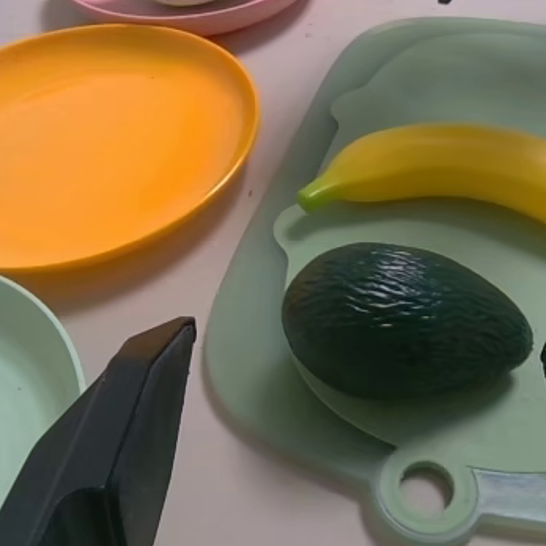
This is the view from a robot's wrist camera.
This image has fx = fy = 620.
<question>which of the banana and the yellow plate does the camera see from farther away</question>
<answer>yellow plate</answer>
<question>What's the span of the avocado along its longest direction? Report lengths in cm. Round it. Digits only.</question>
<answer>9</answer>
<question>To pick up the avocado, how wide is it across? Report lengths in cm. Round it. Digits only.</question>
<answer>5</answer>
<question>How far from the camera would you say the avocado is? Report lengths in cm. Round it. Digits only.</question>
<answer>20</answer>
